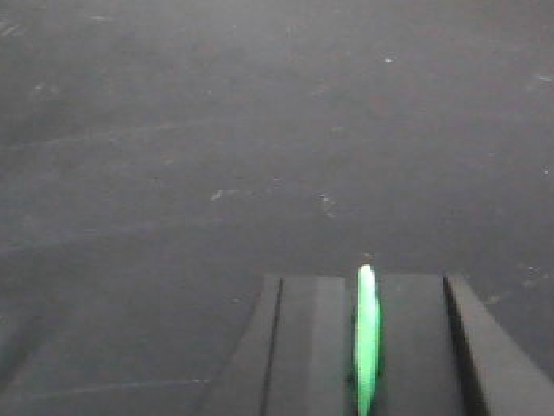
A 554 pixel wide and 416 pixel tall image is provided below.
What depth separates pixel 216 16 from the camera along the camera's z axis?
1.342ft

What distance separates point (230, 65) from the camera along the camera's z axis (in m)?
0.37

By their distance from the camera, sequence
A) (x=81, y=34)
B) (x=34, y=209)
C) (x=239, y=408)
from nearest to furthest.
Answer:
(x=239, y=408)
(x=34, y=209)
(x=81, y=34)

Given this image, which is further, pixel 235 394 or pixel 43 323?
pixel 43 323

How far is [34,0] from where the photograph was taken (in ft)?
1.54

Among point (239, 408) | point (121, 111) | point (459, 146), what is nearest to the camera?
point (239, 408)

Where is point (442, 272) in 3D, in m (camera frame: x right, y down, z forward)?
(0.051, 0.020, 0.244)

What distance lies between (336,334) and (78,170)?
250 millimetres

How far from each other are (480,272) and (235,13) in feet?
0.73

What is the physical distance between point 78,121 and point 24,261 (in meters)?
0.09

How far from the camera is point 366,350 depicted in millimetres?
93

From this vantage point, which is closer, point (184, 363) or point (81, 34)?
point (184, 363)

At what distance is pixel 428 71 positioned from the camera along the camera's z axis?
0.33 m

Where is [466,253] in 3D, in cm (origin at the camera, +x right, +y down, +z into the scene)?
(6.0, 1.5, 24.8)

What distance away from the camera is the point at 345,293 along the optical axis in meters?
0.10

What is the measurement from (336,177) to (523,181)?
0.07 meters

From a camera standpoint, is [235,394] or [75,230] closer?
[235,394]

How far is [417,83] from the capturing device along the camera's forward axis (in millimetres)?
325

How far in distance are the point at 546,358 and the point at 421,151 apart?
10.1 cm

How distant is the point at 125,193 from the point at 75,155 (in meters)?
0.04

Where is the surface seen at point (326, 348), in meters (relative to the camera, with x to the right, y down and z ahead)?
(0.006, 0.016, 0.091)

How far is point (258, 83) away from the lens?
351 millimetres

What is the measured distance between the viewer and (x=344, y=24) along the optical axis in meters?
0.37
